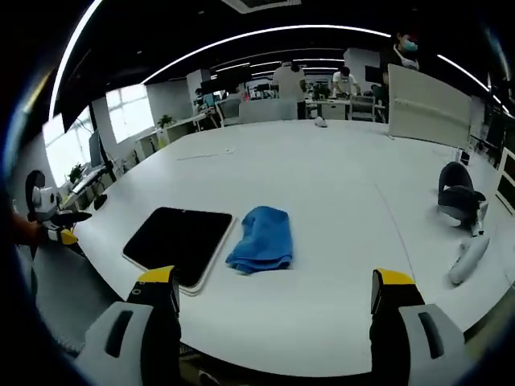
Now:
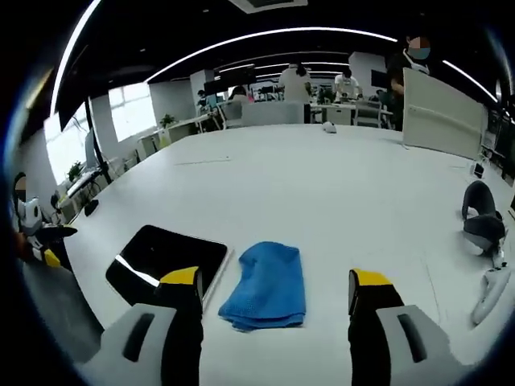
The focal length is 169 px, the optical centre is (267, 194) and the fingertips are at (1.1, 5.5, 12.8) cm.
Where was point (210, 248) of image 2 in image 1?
[218, 218]
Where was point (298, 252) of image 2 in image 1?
[287, 215]
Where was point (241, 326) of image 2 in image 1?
[243, 269]
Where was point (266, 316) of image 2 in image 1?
[263, 258]
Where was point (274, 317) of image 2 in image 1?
[269, 259]
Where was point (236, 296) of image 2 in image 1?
[240, 245]
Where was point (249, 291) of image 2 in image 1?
[249, 240]
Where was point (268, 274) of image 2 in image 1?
[263, 229]
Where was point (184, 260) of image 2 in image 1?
[196, 229]
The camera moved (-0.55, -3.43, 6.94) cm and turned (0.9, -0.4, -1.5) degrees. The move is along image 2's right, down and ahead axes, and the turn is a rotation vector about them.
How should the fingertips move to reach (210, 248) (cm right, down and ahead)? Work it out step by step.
Same point in image 1: (218, 218)
Lens distortion: too large to triangulate
Depth: about 23.6 cm
Right of the camera: about -8.5 cm
Down from the camera: about 8.0 cm
Offset = (right, down, depth) - fingertips = (-8.5, 8.0, 23.6) - (1.1, 5.5, 12.8) = (-9.6, 2.5, 10.8) cm
If I closed now, would that point be between the fingertips? no
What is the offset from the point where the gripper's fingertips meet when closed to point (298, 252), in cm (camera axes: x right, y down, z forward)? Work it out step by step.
Same point in image 1: (287, 215)
Lens distortion: too large to triangulate
Depth: about 21.0 cm
Right of the camera: about 4.2 cm
Down from the camera: about 7.6 cm
Offset = (right, down, depth) - fingertips = (4.2, 7.6, 21.0) - (1.1, 5.5, 12.8) = (3.1, 2.1, 8.2) cm
If I closed now, would that point be between the fingertips? no
